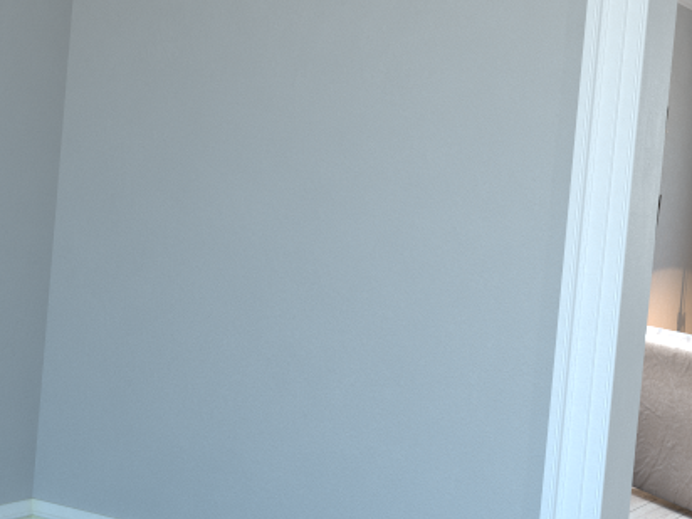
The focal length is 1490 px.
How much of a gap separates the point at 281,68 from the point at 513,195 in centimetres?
73

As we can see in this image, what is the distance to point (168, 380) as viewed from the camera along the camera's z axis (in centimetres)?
405

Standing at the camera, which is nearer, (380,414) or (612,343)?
(612,343)

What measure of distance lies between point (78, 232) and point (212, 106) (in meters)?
0.57

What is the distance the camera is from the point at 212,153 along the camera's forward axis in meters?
3.99

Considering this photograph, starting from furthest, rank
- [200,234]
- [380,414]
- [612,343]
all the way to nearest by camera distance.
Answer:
1. [200,234]
2. [380,414]
3. [612,343]

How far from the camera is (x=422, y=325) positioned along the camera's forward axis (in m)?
3.70

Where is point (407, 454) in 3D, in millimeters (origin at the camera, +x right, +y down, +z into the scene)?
(149, 481, 3722)

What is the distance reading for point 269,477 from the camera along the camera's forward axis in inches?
154

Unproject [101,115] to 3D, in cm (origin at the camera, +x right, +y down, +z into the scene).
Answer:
(-69, -41, 415)

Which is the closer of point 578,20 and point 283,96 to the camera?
point 578,20

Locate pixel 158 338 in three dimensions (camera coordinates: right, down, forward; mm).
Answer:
(-514, 217, 4067)

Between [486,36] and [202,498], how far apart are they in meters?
1.43

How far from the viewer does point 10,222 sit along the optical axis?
13.3 feet

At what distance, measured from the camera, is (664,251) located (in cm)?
977

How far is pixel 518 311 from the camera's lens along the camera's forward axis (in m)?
3.59

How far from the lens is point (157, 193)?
407 cm

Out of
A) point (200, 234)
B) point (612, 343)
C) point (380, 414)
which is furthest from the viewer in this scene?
point (200, 234)

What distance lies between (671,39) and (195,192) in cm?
129

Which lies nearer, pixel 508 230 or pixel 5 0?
pixel 508 230

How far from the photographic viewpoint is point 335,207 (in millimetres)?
3814

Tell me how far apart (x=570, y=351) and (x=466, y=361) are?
274 millimetres

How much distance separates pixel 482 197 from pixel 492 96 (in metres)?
0.24
